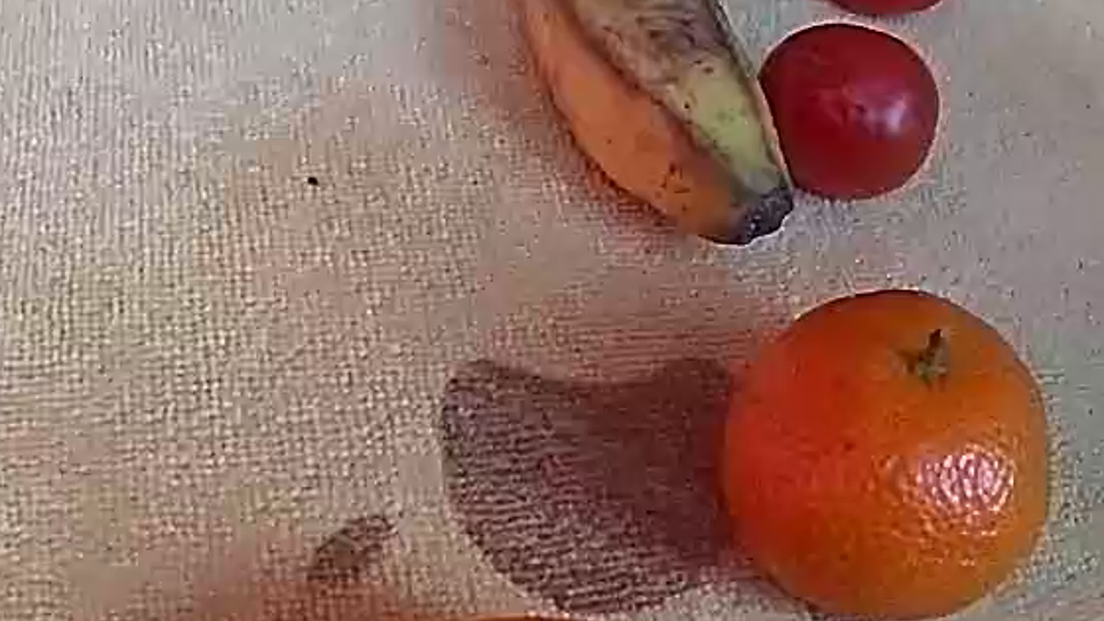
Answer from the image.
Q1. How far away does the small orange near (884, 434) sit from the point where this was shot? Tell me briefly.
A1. Relative to the camera, the small orange near (884, 434) sits at a depth of 5.1 in.

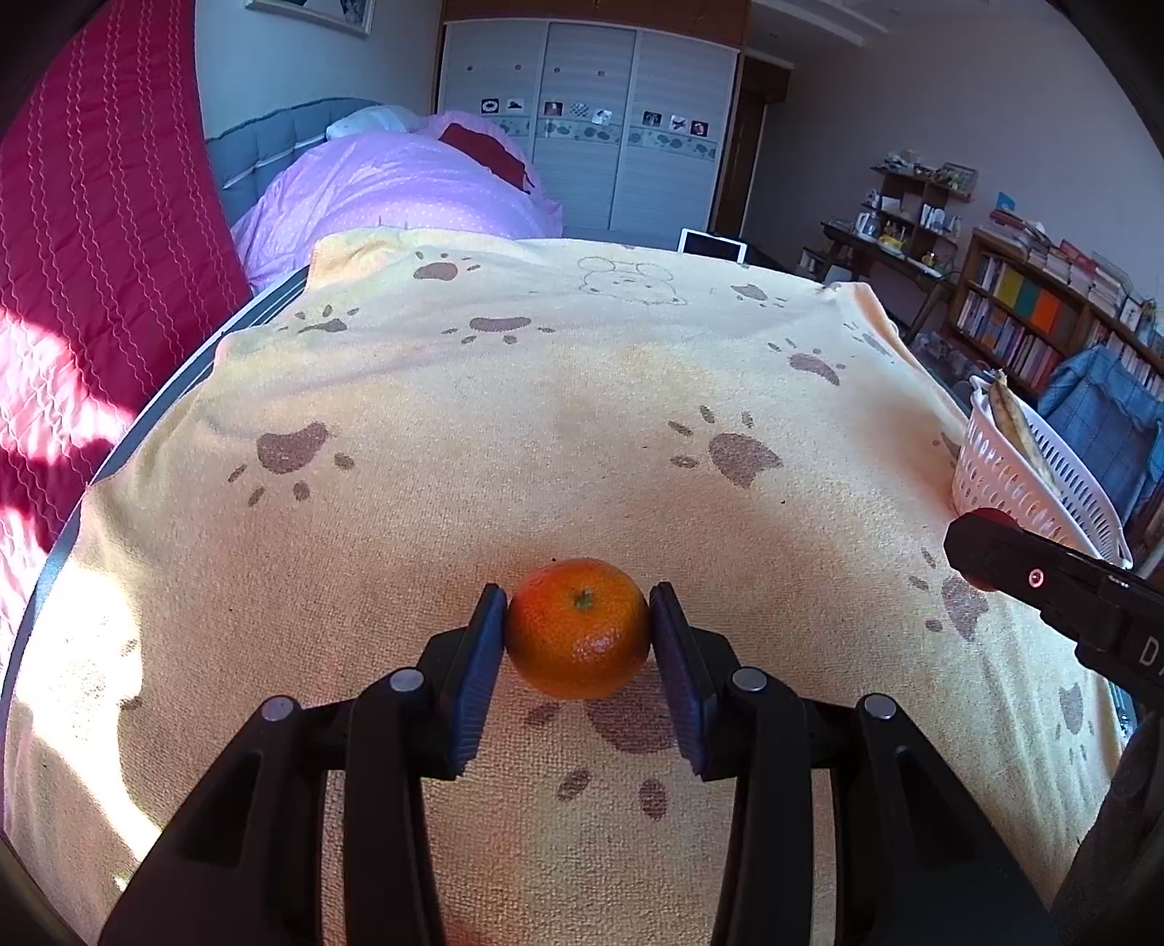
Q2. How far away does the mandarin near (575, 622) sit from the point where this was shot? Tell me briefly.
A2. Relative to the camera, the mandarin near (575, 622) sits at a depth of 4.1 in.

